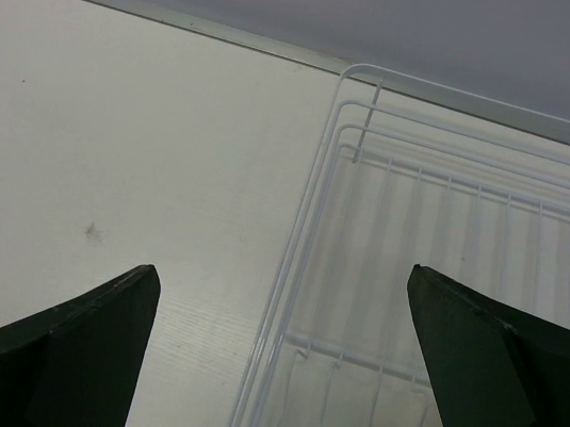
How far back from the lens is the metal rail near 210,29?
49.5 cm

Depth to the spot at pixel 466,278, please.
39.1 cm

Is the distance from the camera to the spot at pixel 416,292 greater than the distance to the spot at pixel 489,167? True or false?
false

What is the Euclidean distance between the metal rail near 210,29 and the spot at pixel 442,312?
47.0 cm

